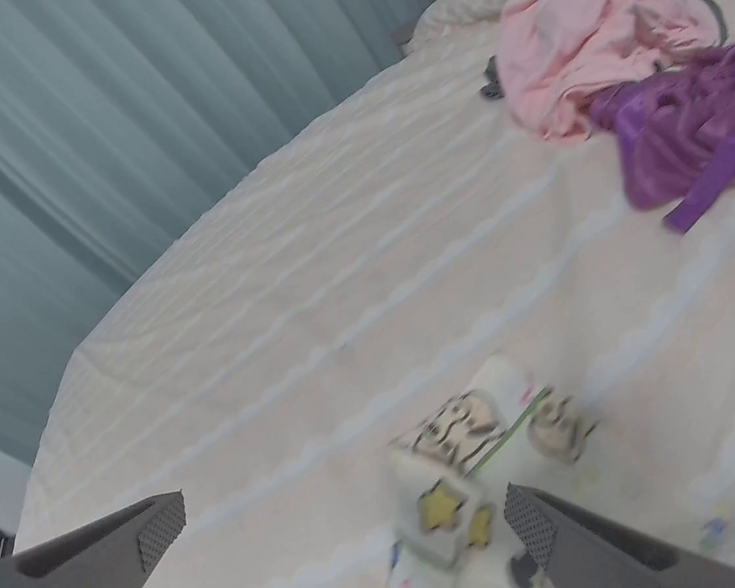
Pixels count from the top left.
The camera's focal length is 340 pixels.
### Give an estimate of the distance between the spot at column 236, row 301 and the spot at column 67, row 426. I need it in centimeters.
56.1 cm

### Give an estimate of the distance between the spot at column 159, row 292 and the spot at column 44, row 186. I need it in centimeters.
81.1 cm

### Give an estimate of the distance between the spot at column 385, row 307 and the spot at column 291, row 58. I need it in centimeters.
116.1 cm

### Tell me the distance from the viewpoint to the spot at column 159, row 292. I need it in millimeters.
674 mm

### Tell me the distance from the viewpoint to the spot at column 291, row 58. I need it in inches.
41.0 in

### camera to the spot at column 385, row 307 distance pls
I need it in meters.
0.277 m

